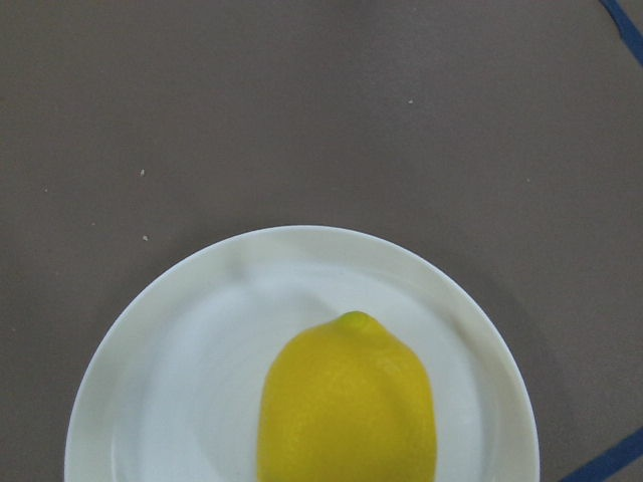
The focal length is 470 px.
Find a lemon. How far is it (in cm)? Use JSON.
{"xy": [347, 401], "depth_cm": 16.4}
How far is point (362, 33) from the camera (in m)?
0.220
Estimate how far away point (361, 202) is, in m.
0.209
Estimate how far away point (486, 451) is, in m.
0.185
